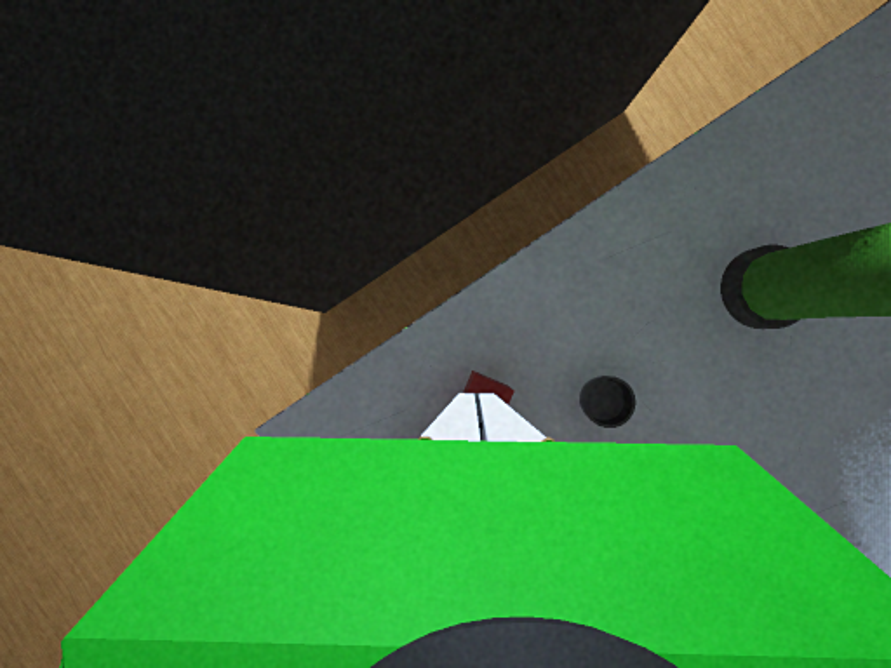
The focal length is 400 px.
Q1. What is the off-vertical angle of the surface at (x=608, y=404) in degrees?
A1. 90

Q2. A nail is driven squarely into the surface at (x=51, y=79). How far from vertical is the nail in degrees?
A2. 90

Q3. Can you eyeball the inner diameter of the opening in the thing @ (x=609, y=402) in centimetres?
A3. 4.8

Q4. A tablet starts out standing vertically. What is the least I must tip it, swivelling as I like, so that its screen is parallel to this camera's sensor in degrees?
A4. 89

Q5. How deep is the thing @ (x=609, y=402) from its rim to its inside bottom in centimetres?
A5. 1.7

